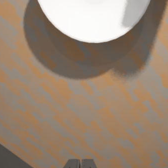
the bowl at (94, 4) from gripper fingertips - 314 mm
